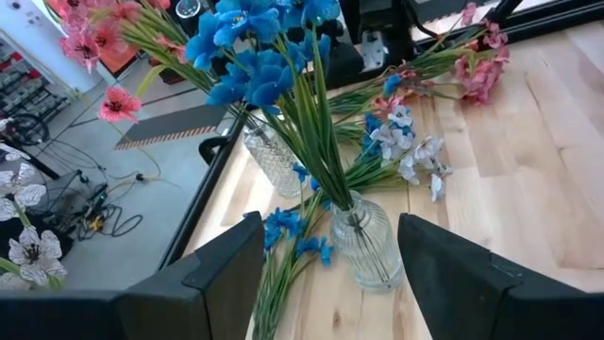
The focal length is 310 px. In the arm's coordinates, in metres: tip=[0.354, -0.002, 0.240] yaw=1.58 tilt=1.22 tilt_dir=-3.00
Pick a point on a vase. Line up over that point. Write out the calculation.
Vase: at (363, 241)
Where the gripper would land: below the picture
Offset right in the picture ~ -0.013 m
Offset up in the picture ~ 0.107 m
Picture right, in the arm's axes = (cos(yaw), sin(yaw)) = (cos(1.58), sin(1.58)) = (-0.009, 1.000)
Picture up, in the arm's axes = (-sin(yaw), cos(yaw)) = (-1.000, -0.009)
Move = offset right * picture right + offset up * picture up = -0.013 * (-0.009, 1.000) + 0.107 * (-1.000, -0.009) = (-0.107, -0.014) m
Target = tip + move = (0.354, -0.002) + (-0.107, -0.014) = (0.247, -0.016) m
Length of the move = sqrt((-0.107)**2 + (-0.014)**2) = 0.108 m
Lined up before the move (within 0.02 m)? 0.108 >= 0.02, so no
